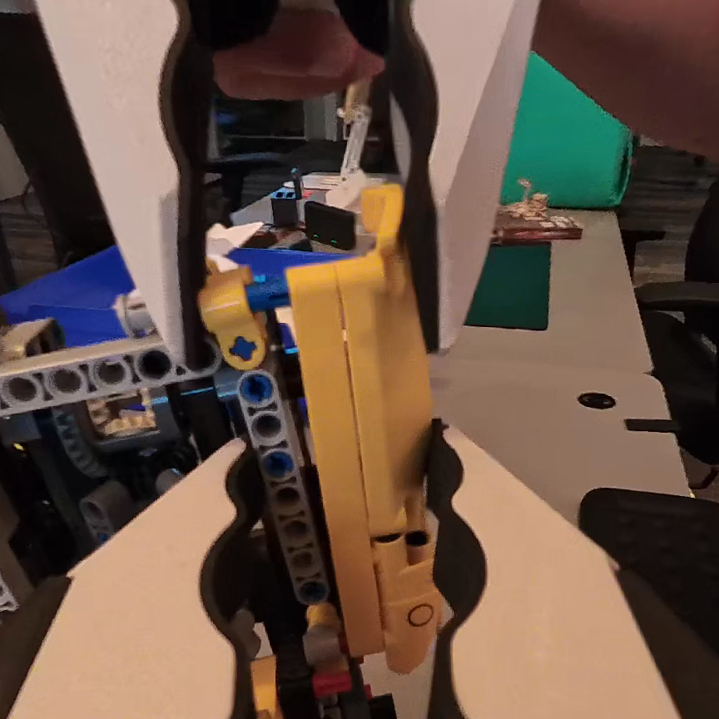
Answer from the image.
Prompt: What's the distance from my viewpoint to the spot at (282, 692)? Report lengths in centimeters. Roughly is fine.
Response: ~13 cm

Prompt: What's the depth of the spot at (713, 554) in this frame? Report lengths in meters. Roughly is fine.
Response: ~0.40 m

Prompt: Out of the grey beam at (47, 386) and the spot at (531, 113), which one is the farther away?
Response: the spot at (531, 113)

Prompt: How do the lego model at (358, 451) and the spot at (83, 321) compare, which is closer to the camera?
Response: the lego model at (358, 451)

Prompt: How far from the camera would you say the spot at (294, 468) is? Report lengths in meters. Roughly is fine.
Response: ~0.13 m

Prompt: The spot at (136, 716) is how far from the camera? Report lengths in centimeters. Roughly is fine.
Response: ~7 cm

